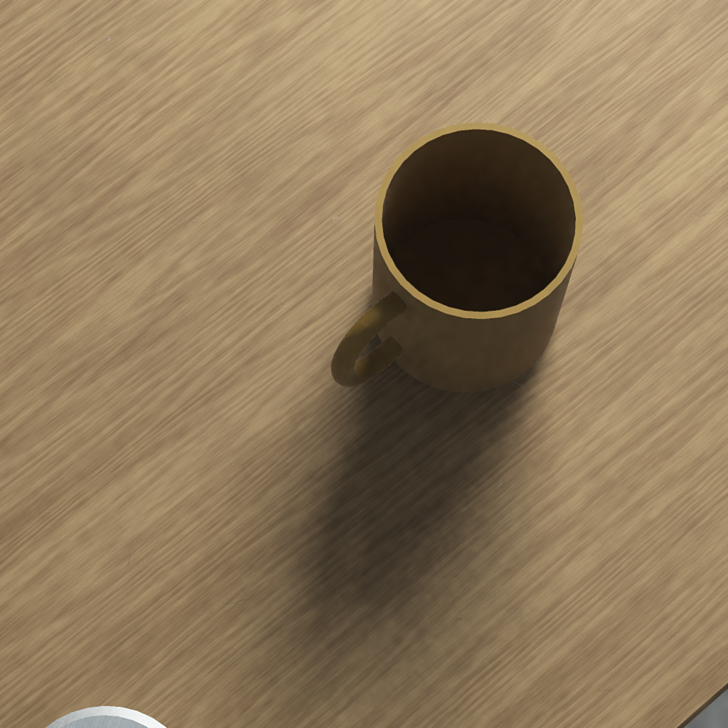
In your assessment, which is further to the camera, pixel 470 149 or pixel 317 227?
pixel 317 227

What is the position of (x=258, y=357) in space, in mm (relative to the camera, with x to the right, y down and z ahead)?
(-48, -3, 987)

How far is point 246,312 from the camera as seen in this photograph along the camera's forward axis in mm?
993

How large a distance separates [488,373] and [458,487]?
0.182ft

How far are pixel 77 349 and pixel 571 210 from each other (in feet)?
0.799

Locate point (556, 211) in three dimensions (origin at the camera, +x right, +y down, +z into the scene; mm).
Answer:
(83, -66, 927)

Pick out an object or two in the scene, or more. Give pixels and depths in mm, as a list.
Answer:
- mug (467, 253): 998 mm

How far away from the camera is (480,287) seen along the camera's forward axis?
3.258 feet

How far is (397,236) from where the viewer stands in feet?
3.217

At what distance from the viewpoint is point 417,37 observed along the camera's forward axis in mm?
1032

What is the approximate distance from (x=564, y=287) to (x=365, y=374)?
0.333 feet

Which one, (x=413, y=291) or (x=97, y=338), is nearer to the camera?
(x=413, y=291)

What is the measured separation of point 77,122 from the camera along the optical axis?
1019mm

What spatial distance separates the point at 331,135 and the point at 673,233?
16.7cm

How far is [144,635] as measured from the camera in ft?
3.121

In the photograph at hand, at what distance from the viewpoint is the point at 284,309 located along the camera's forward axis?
99.4 cm

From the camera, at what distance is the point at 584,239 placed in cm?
100.4

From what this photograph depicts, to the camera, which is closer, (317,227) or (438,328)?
(438,328)
